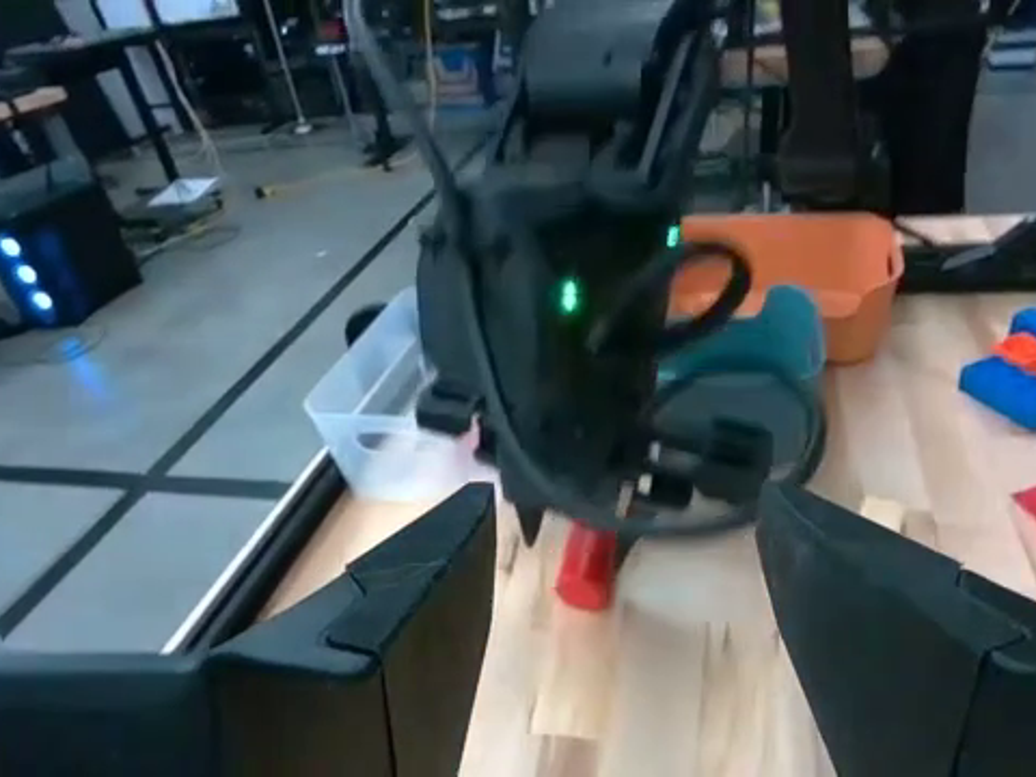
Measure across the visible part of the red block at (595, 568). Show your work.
Physical size ≈ 3.1 cm
Edge pixels: (562, 562), (615, 573)
Size in pixels = √((615 − 562)² + (573 − 562)²) = 54 px
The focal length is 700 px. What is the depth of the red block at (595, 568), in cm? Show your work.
Distance = focal length × physical size ÷ size in pixels = 700 × 3.1 ÷ 54 = 40.2 cm
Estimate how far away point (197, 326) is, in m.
2.91
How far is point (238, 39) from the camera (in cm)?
482.4
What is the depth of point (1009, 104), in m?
3.62
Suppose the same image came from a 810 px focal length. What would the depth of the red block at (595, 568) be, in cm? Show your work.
Distance = focal length × physical size ÷ size in pixels = 810 × 3.1 ÷ 54 = 46.5 cm
